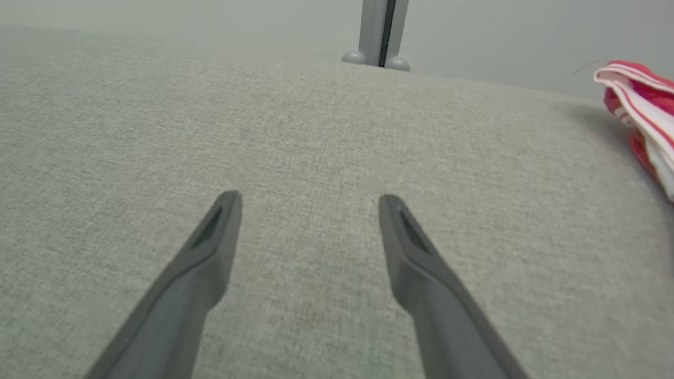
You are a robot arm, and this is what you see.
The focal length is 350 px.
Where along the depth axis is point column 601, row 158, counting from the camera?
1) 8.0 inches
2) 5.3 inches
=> 1)
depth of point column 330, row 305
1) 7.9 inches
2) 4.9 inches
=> 2)
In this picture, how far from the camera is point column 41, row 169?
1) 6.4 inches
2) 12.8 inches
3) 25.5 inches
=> 1)
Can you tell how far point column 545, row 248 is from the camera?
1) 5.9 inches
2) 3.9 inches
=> 1)
